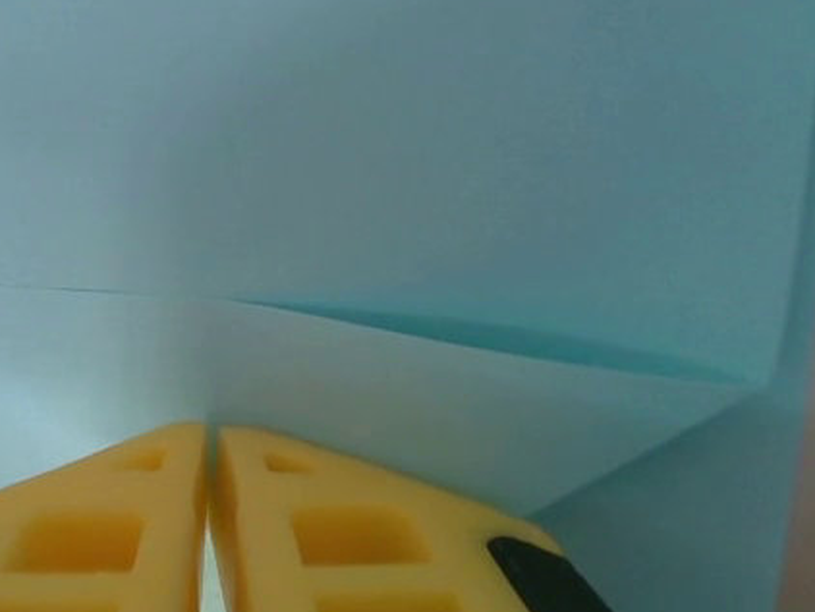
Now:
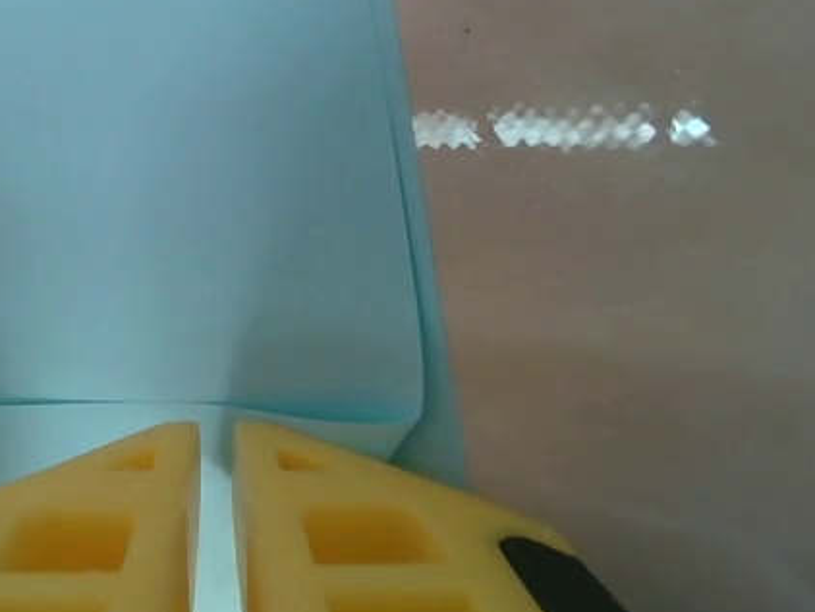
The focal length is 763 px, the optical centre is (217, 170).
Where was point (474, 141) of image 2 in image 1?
out of view
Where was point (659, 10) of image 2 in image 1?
out of view
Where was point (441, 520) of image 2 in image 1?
on the gripper
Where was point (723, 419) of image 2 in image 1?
out of view
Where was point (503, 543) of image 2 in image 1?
on the gripper
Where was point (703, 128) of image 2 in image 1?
out of view
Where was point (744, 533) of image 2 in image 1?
out of view
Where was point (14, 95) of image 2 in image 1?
out of view
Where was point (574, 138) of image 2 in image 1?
out of view
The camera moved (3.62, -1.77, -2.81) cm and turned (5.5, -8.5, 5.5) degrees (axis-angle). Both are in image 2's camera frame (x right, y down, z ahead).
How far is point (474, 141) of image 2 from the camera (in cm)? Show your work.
In image 1: out of view, so can't triangulate
Depth ≈ 7.3 cm
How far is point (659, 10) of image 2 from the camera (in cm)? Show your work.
In image 1: out of view, so can't triangulate
Depth ≈ 6.2 cm
